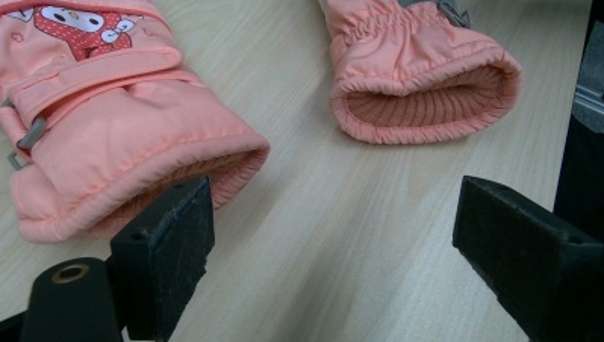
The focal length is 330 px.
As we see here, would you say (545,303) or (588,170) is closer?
(545,303)

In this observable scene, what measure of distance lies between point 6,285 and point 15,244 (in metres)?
0.017

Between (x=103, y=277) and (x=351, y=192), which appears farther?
(x=351, y=192)

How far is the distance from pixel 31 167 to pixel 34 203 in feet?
0.050

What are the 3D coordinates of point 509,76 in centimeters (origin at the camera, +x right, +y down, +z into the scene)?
(10.2, -4.7, 15.9)

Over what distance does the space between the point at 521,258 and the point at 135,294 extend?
3.23 inches

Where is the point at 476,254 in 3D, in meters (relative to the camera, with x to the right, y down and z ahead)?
(0.046, 0.022, 0.086)

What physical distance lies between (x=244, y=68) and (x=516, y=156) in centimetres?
17.0

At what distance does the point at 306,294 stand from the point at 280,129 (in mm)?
88

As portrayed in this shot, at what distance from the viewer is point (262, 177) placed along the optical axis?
0.168 metres

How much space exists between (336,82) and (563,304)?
12.0cm

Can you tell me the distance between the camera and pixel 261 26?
22.2 centimetres

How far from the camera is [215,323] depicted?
0.441 ft

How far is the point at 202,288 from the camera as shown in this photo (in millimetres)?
141

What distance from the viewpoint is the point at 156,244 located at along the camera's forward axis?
6.5 centimetres

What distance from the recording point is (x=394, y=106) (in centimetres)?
17.3

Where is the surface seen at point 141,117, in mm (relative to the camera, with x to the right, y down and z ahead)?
(-59, -20, 120)

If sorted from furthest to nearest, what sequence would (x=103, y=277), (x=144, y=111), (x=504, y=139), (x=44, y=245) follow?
(x=504, y=139)
(x=44, y=245)
(x=144, y=111)
(x=103, y=277)

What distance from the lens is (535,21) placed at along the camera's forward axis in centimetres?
25.2

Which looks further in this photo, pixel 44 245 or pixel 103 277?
pixel 44 245

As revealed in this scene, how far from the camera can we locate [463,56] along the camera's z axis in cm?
15.0

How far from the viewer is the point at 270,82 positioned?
0.199 meters

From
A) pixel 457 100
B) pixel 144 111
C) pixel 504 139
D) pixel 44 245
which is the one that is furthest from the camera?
pixel 504 139
